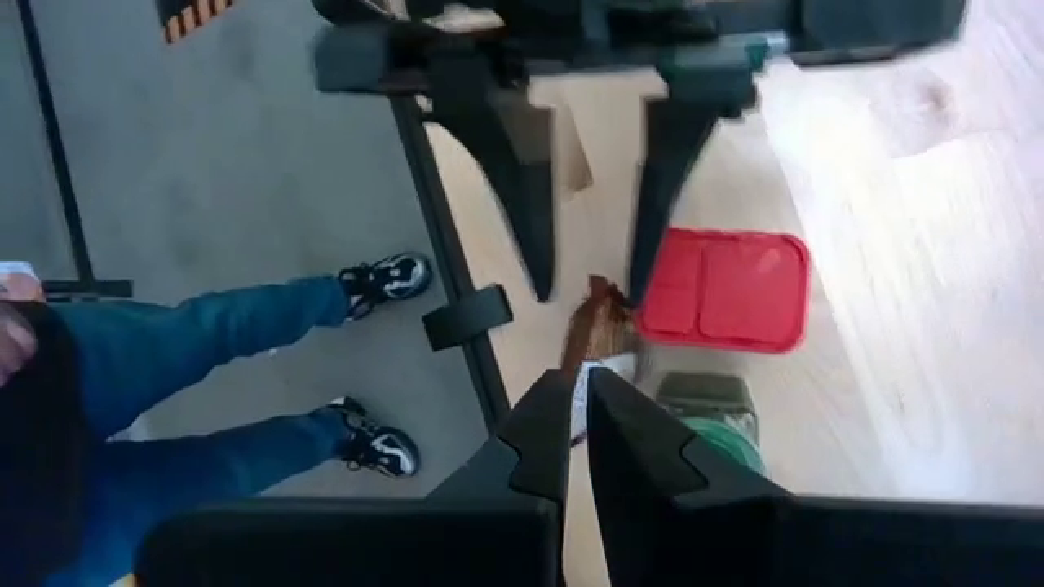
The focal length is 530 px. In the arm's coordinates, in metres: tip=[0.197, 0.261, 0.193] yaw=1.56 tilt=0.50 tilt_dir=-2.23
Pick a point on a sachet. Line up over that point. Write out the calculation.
Sachet: at (596, 320)
Where the gripper would land: (664, 325)
Offset right in the image ≈ -0.021 m
Offset up in the image ≈ 0.004 m
Image right, in the arm's axes = (cos(yaw), sin(yaw)) = (cos(1.56), sin(1.56)) = (0.011, 1.000)
Image up, in the arm's axes = (-sin(yaw), cos(yaw)) = (-1.000, 0.011)
Move = offset right × image right + offset up × image up = -0.021 × (0.011, 1.000) + 0.004 × (-1.000, 0.011) = (-0.004, -0.021) m
New position = tip + move = (0.197, 0.261) + (-0.004, -0.021) = (0.193, 0.240) m
Distance to move = √((-0.004)² + (-0.021)²) = 0.021 m
Already lined up (within 0.02 m)? 0.021 ≥ 0.02, so no
